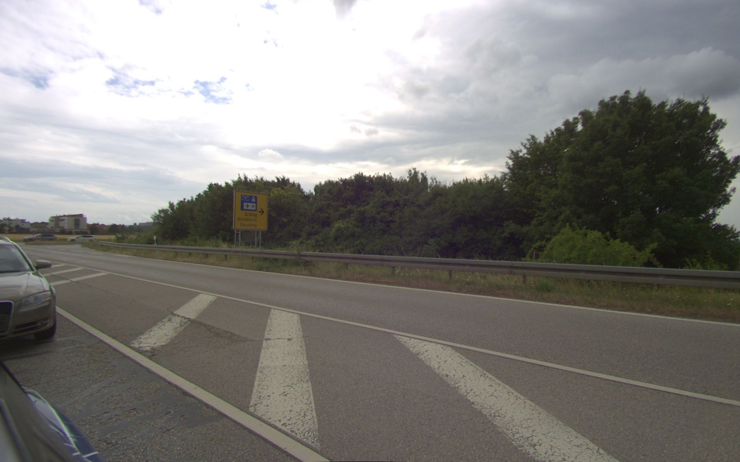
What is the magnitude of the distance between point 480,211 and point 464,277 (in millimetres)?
12148

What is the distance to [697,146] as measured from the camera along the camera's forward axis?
1554 centimetres

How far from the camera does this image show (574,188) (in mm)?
16636

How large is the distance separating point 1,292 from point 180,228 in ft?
131

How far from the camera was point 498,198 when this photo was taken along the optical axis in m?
21.3

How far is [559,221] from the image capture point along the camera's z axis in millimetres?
19496

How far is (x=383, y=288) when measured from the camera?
403 inches

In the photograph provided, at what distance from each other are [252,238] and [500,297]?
25849mm

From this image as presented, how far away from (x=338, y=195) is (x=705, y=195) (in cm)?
2185

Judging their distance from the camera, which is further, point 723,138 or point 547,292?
point 723,138

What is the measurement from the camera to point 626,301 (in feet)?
23.9

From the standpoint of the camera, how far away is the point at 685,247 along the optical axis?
1513 centimetres

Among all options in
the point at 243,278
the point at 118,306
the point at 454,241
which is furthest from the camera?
the point at 454,241

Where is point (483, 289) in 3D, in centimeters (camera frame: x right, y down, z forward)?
(280, 137, 902)

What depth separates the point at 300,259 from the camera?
14363 mm

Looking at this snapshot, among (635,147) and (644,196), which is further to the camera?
(635,147)

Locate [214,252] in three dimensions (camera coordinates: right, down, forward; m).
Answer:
(-7.41, 1.09, 19.01)

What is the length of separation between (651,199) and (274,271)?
14.8 meters

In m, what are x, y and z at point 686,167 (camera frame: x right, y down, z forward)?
(13.83, -2.62, 16.52)

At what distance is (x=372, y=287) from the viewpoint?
10.5 metres

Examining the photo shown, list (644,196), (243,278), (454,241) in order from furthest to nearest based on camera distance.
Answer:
1. (454,241)
2. (644,196)
3. (243,278)

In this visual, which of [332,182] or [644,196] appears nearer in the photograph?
[644,196]

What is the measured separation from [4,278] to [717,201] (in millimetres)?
23262
